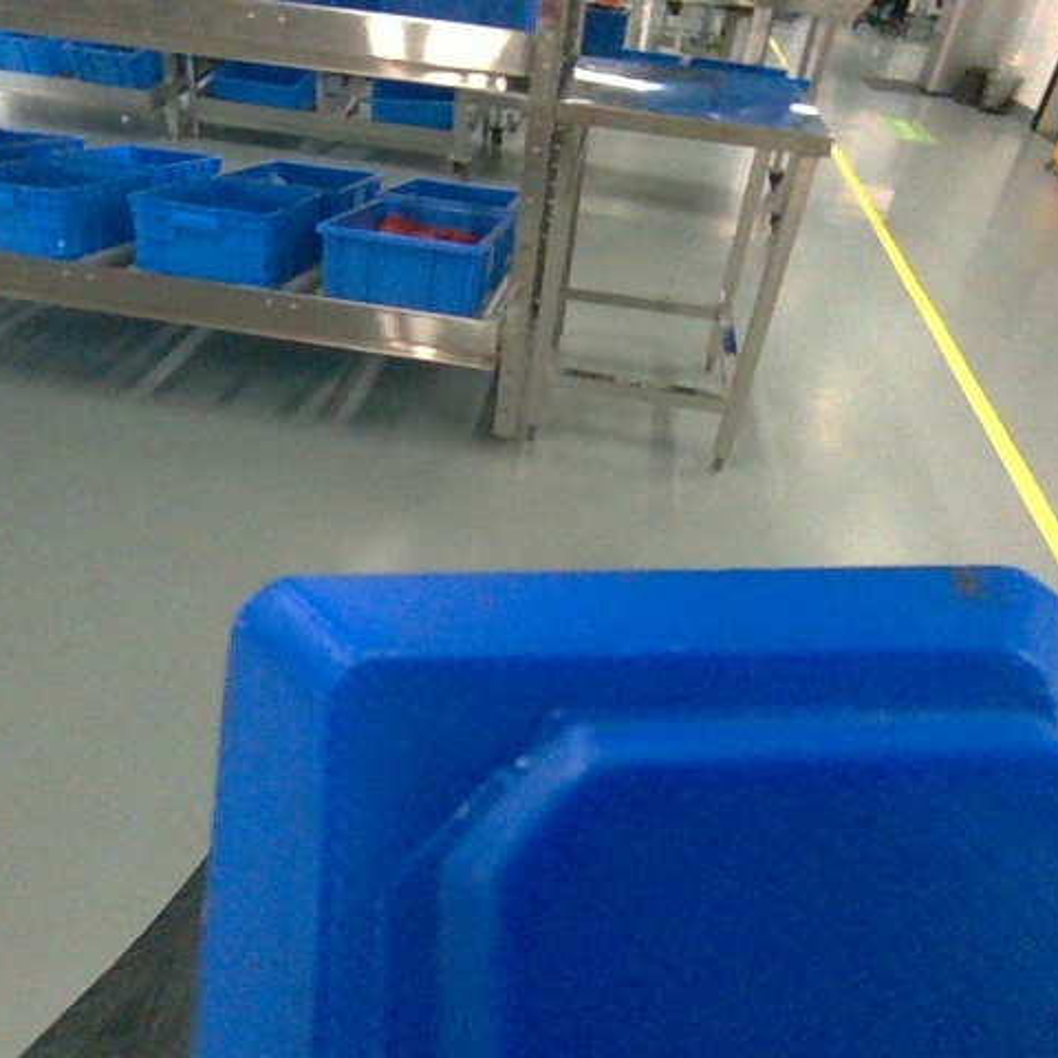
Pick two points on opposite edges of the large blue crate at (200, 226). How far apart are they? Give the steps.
Actual size: about 39.0 cm
Endpoints: (135, 218), (310, 240)
Size in pixels = sqrt((310 - 135)^2 + (240 - 218)^2) = 176 px
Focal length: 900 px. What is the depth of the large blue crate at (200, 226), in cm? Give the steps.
Distance = focal length * actual size / size in pixels = 900 * 39.0 / 176 = 199.4 cm
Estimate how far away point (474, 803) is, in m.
0.07
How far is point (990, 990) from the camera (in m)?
0.05
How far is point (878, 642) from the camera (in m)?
0.07
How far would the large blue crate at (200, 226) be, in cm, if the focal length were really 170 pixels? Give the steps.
Distance = focal length * actual size / size in pixels = 170 * 39.0 / 176 = 37.7 cm
